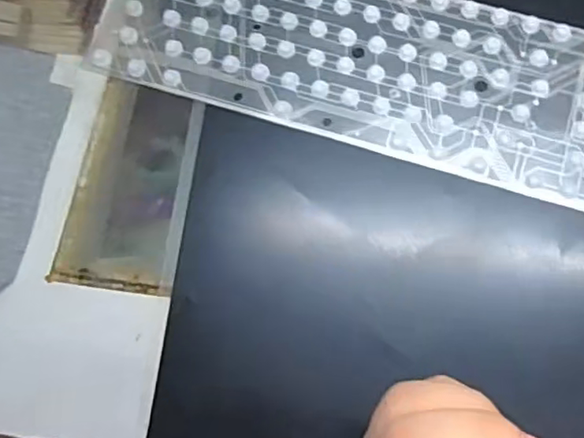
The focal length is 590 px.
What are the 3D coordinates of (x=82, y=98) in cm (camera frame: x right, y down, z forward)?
(-12.6, -7.4, 37.2)

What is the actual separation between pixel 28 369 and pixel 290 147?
183mm

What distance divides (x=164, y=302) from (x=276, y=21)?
18.0 centimetres

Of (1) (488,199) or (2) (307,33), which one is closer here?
(1) (488,199)

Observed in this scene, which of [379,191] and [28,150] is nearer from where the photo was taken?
[379,191]

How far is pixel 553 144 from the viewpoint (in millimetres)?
319

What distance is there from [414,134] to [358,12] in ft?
0.29

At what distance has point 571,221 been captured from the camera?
0.31 meters

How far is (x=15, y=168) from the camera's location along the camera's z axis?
363 mm

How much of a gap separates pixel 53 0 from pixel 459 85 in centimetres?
26.2

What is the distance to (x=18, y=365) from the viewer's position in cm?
33.7

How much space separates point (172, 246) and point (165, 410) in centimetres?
8.5

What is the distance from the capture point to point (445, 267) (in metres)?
0.31

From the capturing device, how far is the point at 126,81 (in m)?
0.37

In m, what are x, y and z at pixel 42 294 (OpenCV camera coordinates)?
(-0.135, 0.040, 0.343)

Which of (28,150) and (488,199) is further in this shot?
(28,150)

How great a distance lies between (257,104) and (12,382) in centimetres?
19.9

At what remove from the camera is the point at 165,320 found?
1.081ft

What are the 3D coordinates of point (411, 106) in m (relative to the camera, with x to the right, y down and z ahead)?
(0.071, -0.066, 0.336)

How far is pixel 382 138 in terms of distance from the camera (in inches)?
13.14

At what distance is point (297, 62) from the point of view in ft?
1.16
